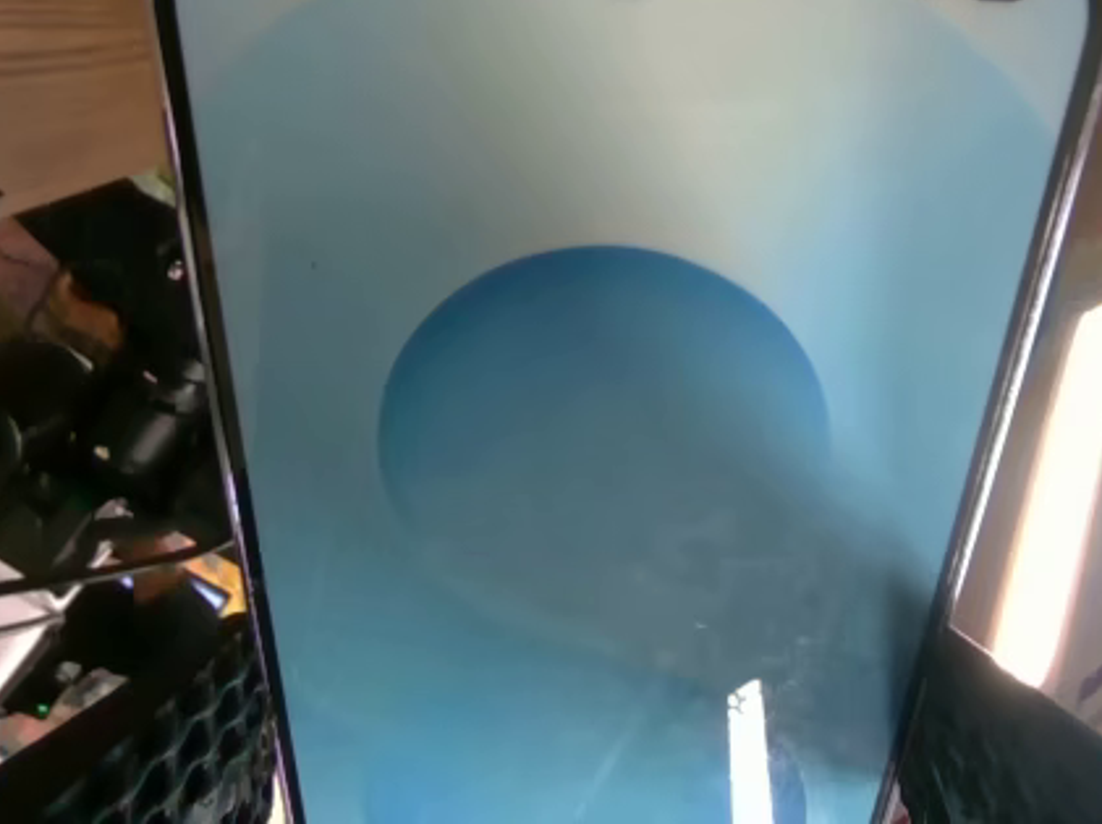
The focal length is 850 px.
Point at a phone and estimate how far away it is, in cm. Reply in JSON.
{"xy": [632, 139], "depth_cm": 6.7}
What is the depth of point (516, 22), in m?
0.064
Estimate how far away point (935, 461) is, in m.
0.078
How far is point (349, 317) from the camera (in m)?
0.075
